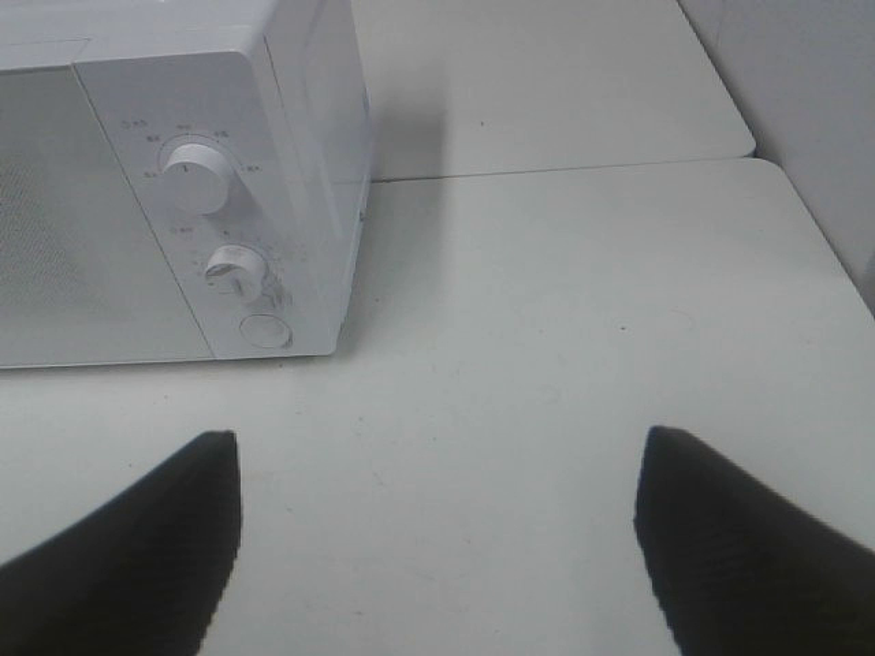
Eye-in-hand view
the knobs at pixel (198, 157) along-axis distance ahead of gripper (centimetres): 28
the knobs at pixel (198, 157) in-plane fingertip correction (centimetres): left 12; up 1
